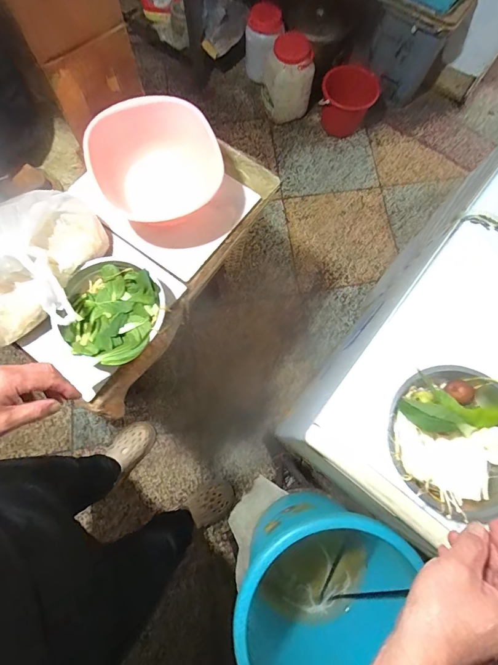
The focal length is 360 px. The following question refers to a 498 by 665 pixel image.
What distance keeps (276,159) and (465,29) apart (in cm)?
85.2

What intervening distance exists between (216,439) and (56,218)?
925 millimetres

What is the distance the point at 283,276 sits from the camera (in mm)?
1446

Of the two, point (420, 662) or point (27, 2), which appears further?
point (27, 2)

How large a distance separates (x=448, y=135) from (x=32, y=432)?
2.066 m

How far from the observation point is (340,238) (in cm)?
148.0

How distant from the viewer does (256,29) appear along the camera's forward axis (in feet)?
4.881

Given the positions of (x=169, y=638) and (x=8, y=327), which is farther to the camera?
(x=169, y=638)

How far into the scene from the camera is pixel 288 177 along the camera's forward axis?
5.026ft

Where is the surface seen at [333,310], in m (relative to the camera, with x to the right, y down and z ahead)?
(0.331, -0.088, 1.416)

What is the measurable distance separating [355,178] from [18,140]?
126.1 centimetres

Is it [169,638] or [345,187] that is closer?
[169,638]

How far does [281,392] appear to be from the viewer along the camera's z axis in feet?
4.484

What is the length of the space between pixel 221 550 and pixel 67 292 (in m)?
1.012

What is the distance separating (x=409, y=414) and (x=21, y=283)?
2.064ft

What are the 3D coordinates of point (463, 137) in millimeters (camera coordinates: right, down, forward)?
(938, -854, 1580)

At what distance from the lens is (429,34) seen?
133.4 cm

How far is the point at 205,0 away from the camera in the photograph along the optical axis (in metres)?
1.358

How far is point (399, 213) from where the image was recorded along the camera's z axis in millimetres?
1501

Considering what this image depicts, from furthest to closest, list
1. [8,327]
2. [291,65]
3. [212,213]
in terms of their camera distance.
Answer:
[291,65] → [212,213] → [8,327]

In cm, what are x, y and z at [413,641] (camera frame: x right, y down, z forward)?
(13.3, 24.9, 29.1)

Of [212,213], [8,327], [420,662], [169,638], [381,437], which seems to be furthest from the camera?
[169,638]

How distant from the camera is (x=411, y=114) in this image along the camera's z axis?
162.4 cm
